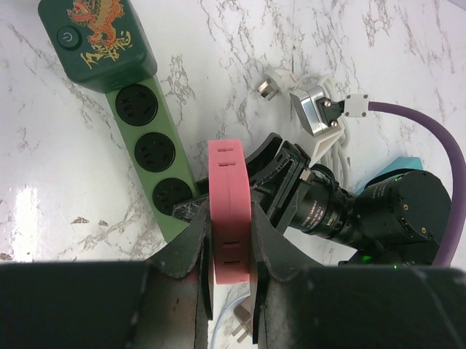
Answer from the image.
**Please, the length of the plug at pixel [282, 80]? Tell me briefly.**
Looks like 4.9 centimeters.

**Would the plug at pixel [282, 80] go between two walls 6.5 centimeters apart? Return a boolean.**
True

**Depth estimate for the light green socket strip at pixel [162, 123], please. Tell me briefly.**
It's 26.2 centimeters away.

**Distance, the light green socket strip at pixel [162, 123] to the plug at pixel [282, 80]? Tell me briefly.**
It comes to 14.9 centimeters.

